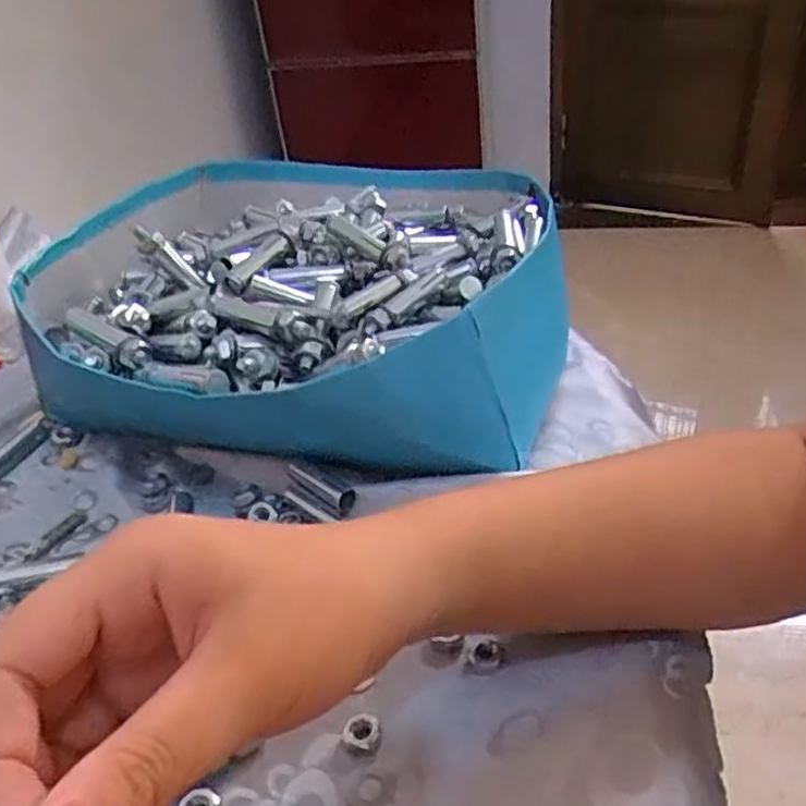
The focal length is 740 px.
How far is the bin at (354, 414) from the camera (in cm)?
43.9
